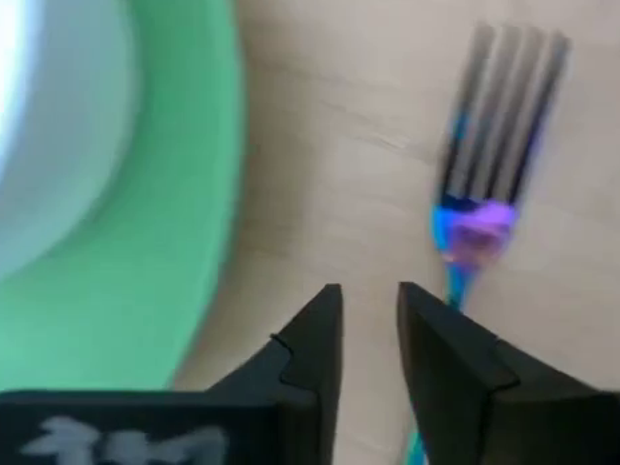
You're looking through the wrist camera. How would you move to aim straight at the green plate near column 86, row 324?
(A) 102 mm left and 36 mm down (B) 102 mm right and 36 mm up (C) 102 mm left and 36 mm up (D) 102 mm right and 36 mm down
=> A
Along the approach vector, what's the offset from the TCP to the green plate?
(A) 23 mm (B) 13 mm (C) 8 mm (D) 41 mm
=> D
